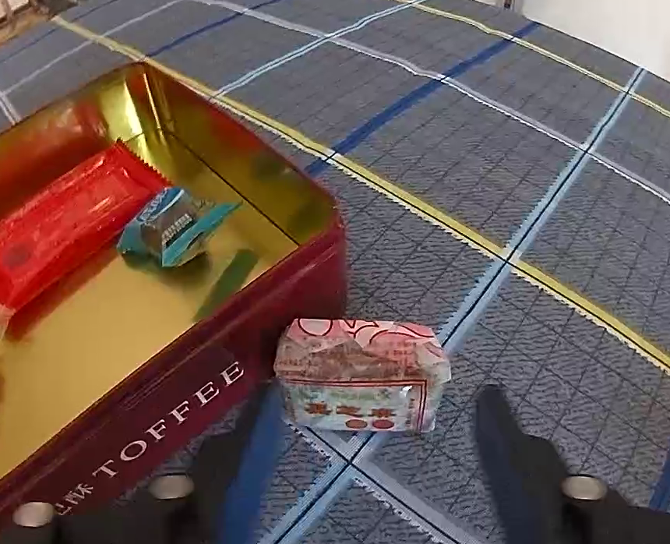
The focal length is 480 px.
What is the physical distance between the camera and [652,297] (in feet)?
0.605

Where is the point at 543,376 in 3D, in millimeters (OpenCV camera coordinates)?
(78, 40, 166)

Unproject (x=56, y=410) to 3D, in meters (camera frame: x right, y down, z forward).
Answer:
(-0.114, 0.056, 0.166)

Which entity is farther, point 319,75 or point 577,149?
point 319,75

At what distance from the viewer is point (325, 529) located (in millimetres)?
138

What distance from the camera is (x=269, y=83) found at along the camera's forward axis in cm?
29.9

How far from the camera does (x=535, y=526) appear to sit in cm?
6.1

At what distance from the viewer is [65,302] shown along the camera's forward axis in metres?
0.199

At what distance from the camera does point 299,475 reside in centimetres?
15.0

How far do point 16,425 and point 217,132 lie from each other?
0.510ft

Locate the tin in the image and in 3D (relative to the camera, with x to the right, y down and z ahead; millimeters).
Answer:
(186, 390), at (-45, 35, 137)

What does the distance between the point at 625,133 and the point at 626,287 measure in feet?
0.445

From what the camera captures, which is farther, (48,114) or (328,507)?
(48,114)

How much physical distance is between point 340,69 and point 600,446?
274 mm

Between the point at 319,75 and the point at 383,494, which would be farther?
the point at 319,75

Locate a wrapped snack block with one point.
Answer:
(361,378)

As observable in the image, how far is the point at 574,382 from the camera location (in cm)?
16.4

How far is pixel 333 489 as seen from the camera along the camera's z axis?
0.146 m

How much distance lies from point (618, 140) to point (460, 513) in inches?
9.65

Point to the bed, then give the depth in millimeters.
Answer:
(529, 179), 234 millimeters
